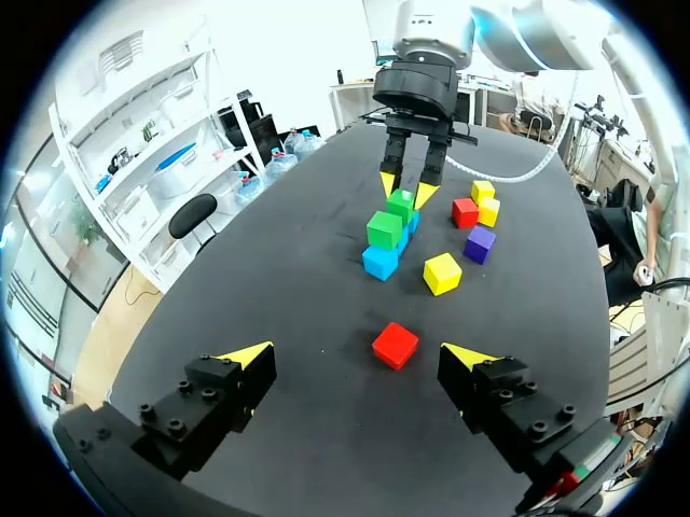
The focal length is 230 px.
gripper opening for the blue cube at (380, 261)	0.039 metres.
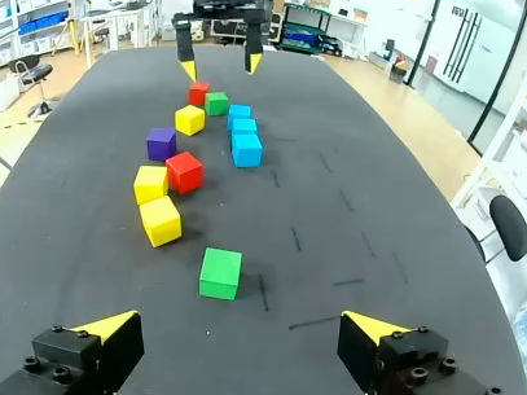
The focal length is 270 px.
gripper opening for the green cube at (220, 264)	0.030 metres.
